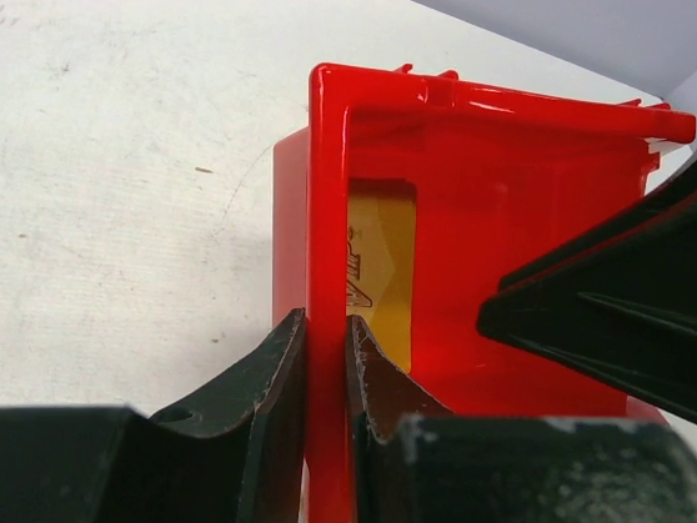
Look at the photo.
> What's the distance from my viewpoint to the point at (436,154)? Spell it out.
Twenty centimetres
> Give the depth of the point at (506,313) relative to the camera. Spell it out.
Seventeen centimetres
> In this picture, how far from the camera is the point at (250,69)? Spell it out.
Forty-three centimetres
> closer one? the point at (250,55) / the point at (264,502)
The point at (264,502)
